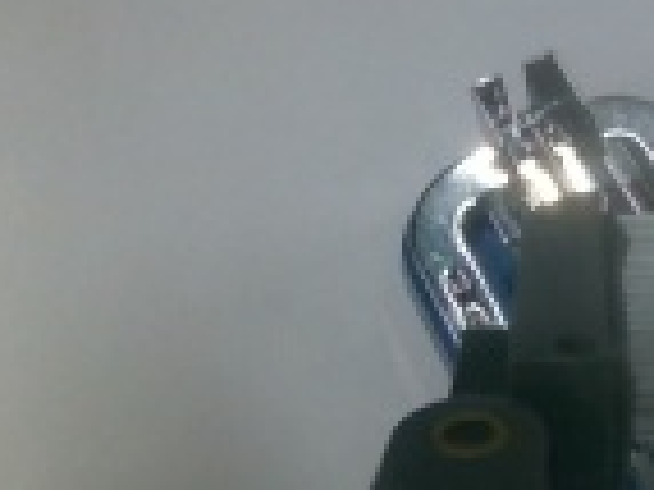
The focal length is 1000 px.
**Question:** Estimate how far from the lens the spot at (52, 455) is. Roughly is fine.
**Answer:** 19 cm

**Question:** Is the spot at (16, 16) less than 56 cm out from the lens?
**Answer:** Yes

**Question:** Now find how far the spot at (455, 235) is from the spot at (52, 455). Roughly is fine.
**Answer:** 8 cm

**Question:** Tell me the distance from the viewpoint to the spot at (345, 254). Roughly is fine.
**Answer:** 19 cm

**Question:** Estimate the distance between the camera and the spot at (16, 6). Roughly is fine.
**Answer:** 25 cm

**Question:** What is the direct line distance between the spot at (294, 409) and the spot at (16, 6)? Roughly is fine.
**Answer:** 12 cm

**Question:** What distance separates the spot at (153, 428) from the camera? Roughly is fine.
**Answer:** 19 cm

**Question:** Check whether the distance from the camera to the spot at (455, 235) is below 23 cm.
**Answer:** Yes

